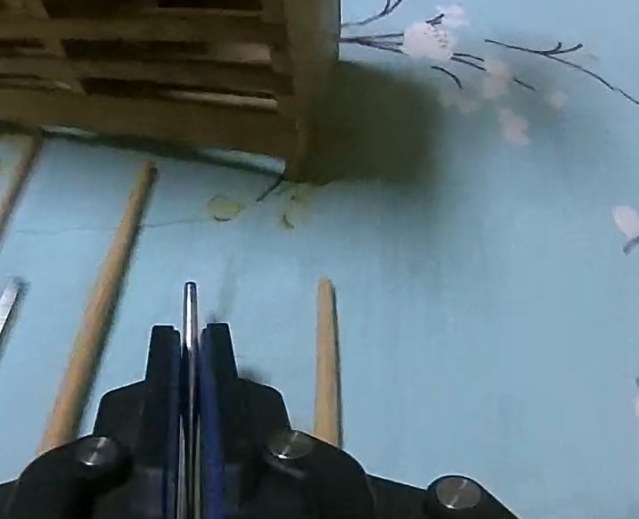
Query: Give me the depth of the spot at pixel 258,167. Answer in metres.
Result: Somewhere near 0.170 m.
Query: The spot at pixel 385,115 is how far from the camera? Answer in metres.
Result: Close to 0.178 m.
Query: What depth does the camera see the spot at pixel 45,154 at? Answer in metres.
Result: It's 0.177 m away.
Query: How much distance lies between the spot at pixel 385,115 and the spot at pixel 45,154, point to point? Answer in metres.
Result: Around 0.121 m, point to point.
Query: Guess how far the spot at pixel 213,28 is from the lens. Answer in metres.
Result: Looks like 0.126 m.
Query: Please give distance of the spot at pixel 213,28 from the spot at pixel 468,297. Answer in metres.
Result: Best guess: 0.095 m.
